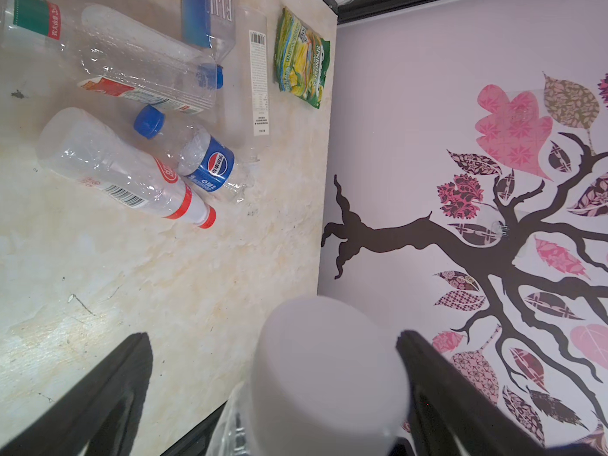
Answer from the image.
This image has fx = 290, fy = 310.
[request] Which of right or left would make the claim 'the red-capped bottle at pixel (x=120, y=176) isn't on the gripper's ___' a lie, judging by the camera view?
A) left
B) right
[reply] A)
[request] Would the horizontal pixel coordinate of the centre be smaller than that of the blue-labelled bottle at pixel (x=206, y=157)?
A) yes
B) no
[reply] B)
